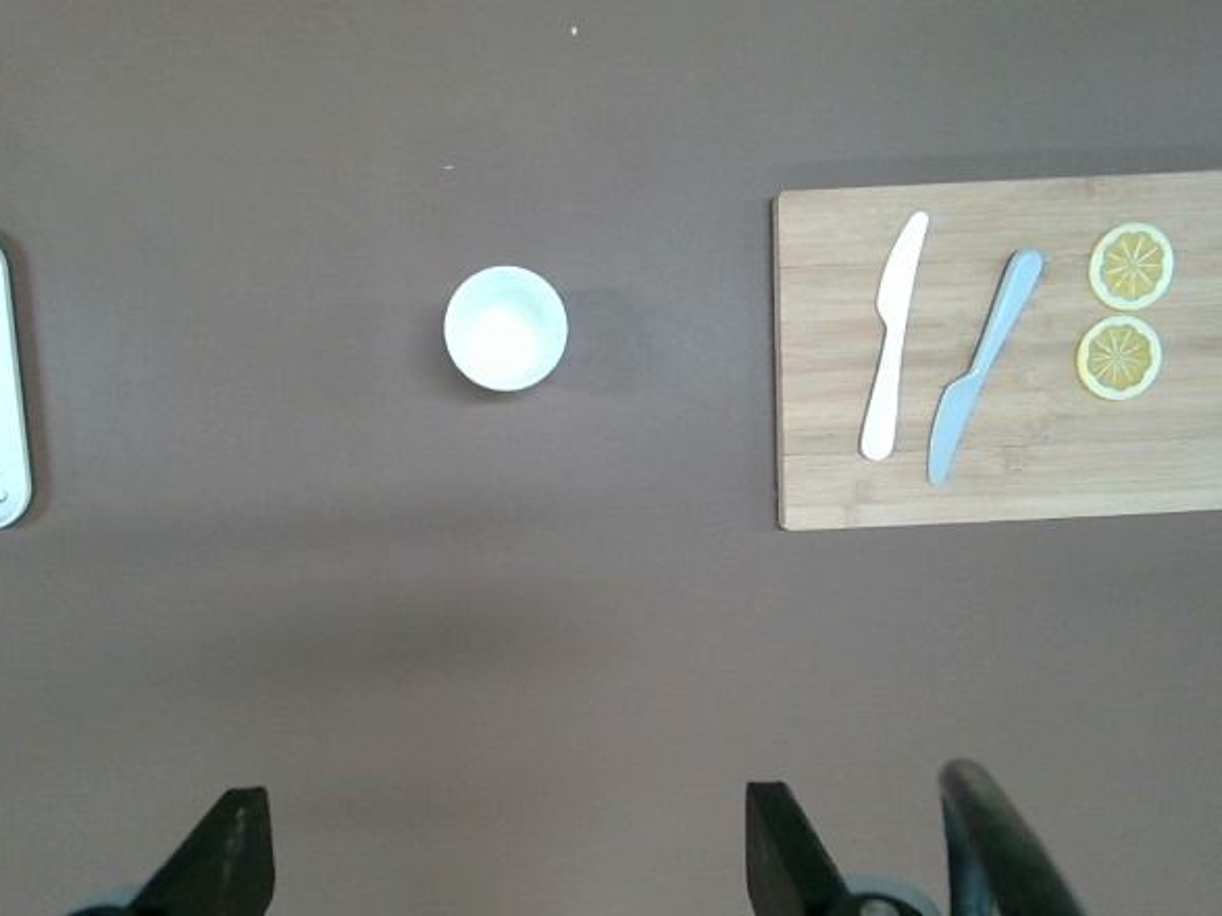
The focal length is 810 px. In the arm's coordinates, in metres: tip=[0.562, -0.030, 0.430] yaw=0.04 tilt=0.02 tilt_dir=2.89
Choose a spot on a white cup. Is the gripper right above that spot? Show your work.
White cup: pixel (506, 323)
Where the gripper would land: (553, 519)
Offset right in the picture ≈ -0.030 m
Offset up in the picture ≈ 0.141 m
Picture right, in the arm's axes = (cos(yaw), sin(yaw)) = (cos(0.04), sin(0.04)) = (0.999, 0.040)
Picture up, in the arm's axes = (-sin(yaw), cos(yaw)) = (-0.040, 0.999)
Move = offset right · picture right + offset up · picture up = -0.030 · (0.999, 0.040) + 0.141 · (-0.040, 0.999) = (-0.036, 0.140) m
New position = tip + move = (0.562, -0.030) + (-0.036, 0.140) = (0.526, 0.110) m
Length of the move = √((-0.036)² + 0.140²) = 0.145 m
Lined up (within 0.02 m)? 0.145 ≥ 0.02, so no
